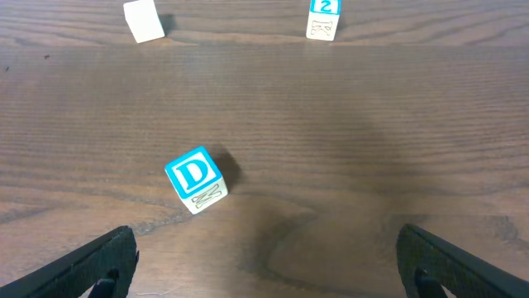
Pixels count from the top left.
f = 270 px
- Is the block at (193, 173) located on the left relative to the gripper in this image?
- Yep.
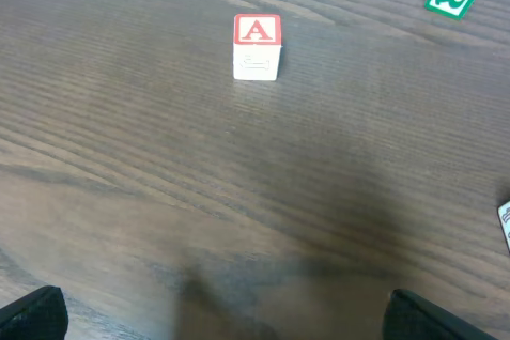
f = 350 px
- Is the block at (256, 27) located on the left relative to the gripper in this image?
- Nope.
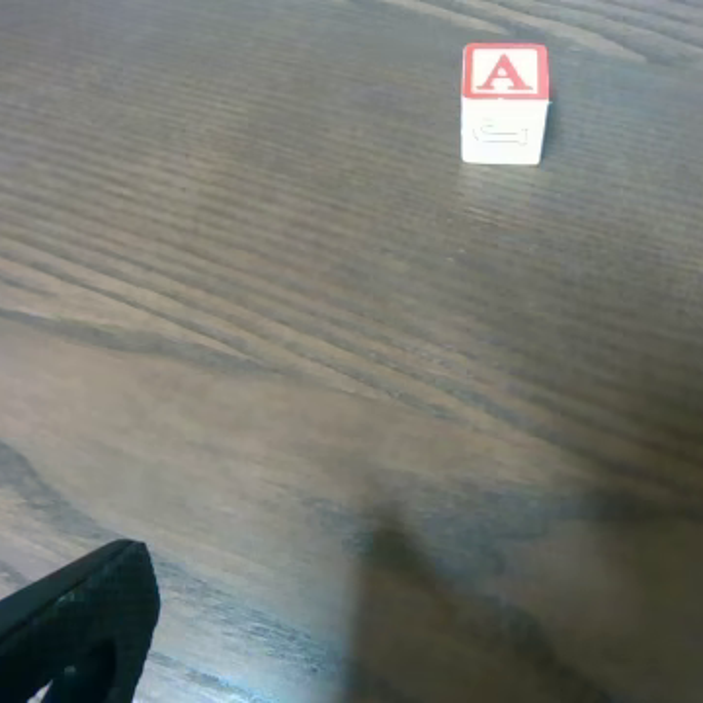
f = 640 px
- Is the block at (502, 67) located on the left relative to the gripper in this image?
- Nope.
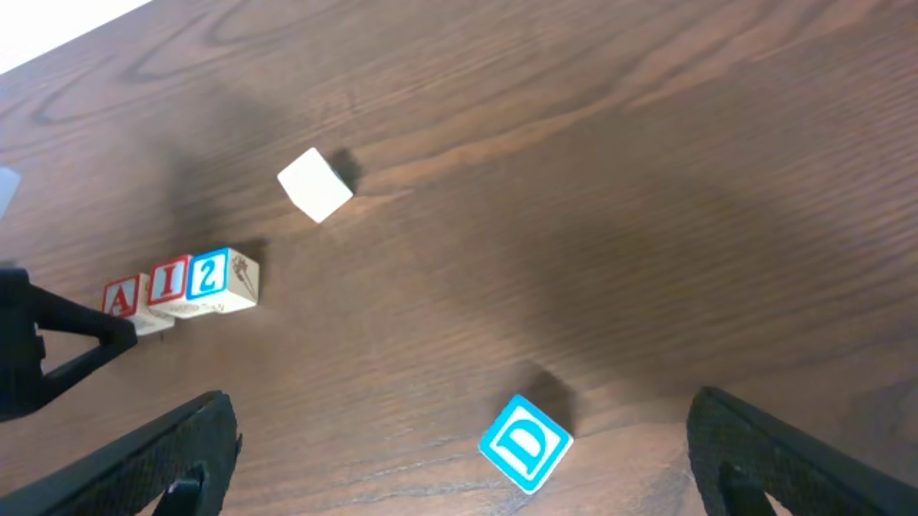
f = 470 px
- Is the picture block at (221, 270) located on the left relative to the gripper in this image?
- Yep.
